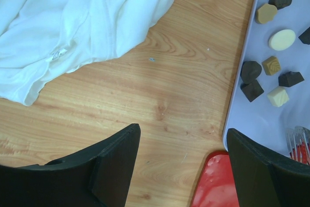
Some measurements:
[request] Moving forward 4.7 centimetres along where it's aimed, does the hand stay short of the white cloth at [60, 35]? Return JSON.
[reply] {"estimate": true}
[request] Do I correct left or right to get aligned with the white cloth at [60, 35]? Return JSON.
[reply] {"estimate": "left"}
